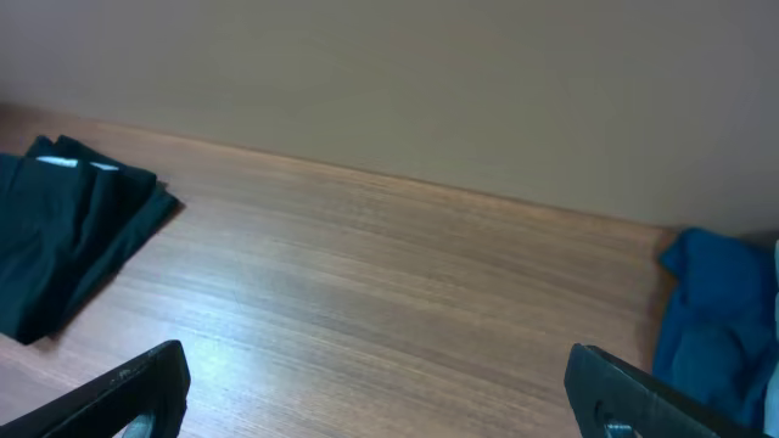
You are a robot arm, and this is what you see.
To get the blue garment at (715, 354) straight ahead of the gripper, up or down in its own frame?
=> down
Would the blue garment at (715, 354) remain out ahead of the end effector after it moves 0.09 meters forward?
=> yes
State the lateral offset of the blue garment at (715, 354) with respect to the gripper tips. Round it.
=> 0.30 meters to the right
